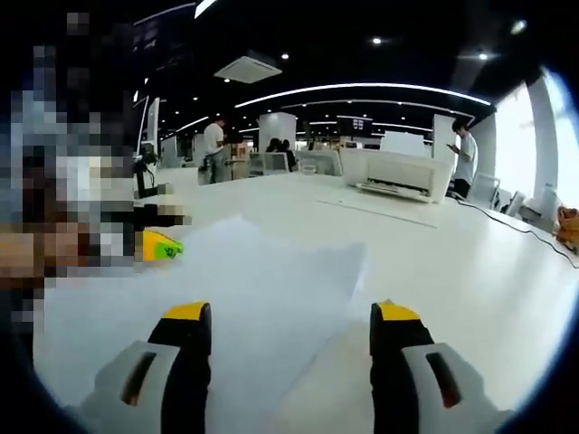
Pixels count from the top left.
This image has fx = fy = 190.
I want to know how far the white printer near (x=398, y=171) is from the camera.
582 mm
Would you say the spot at pixel (x=434, y=117) lies more than 3000 mm from where the camera is? Answer yes or no.
yes
Calculate the distance from the spot at pixel (x=233, y=350) to the white printer near (x=398, y=171).
692 mm
The spot at pixel (x=233, y=350) is less than 52 mm from camera, true? Answer yes or no.
no
How far away does the spot at pixel (x=261, y=237) sit from the point where this was shot?
249 mm
Length of the straight line joining the spot at pixel (x=434, y=117) and the spot at pixel (x=176, y=293)?
6077 mm
Do you think the spot at pixel (x=256, y=325) or the spot at pixel (x=320, y=155) is closer to the camera?
the spot at pixel (x=256, y=325)
i need the depth for the spot at pixel (x=176, y=293)
132 mm
